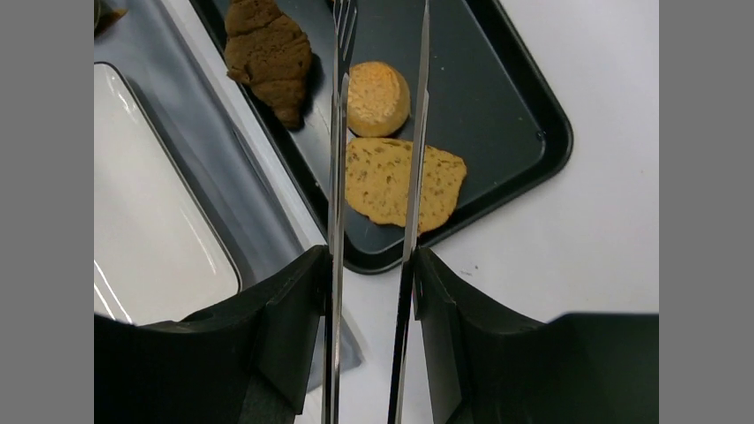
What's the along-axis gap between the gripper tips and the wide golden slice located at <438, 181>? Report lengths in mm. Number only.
135
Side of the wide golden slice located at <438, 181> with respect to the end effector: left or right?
right
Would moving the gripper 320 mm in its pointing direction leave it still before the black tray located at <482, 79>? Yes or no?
no
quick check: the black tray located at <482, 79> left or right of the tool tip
right
